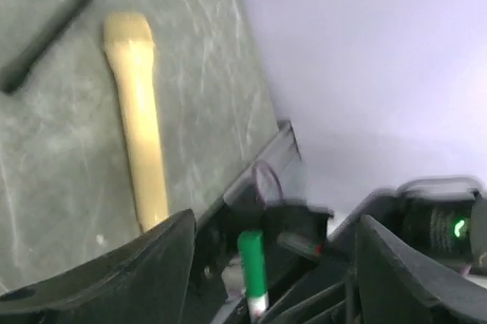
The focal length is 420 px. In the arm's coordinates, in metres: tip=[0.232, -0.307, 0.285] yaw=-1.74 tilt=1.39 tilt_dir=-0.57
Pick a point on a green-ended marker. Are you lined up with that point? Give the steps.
Green-ended marker: pixel (250, 242)
Where the gripper would land if lowered straight down: left of the image
Gap right in the image ≈ 0.055 m
Gap up in the image ≈ -0.002 m
Image right, in the arm's axes = (cos(yaw), sin(yaw)) = (cos(-1.74), sin(-1.74)) = (-0.168, -0.986)
Image up, in the arm's axes = (-sin(yaw), cos(yaw)) = (0.986, -0.168)
Move = gap right * image right + gap up * image up = 0.055 * (-0.168, -0.986) + (-0.002) * (0.986, -0.168) = (-0.011, -0.054) m
Goal = tip + move = (0.232, -0.307) + (-0.011, -0.054) = (0.221, -0.361) m
Distance to move = sqrt((-0.011)^2 + (-0.054)^2) = 0.055 m
Lined up (within 0.02 m)? 0.055 >= 0.02, so no
